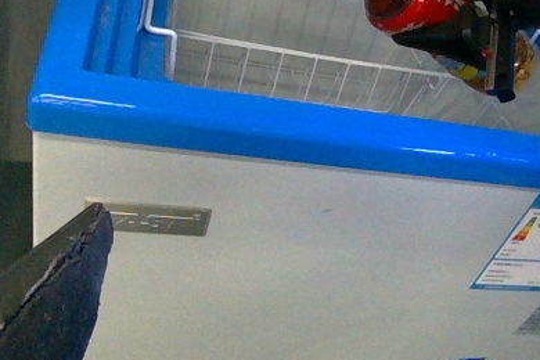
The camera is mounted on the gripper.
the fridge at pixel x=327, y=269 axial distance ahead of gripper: 189 mm
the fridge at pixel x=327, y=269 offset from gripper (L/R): right: 26 mm
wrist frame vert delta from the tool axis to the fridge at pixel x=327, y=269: down: 207 mm
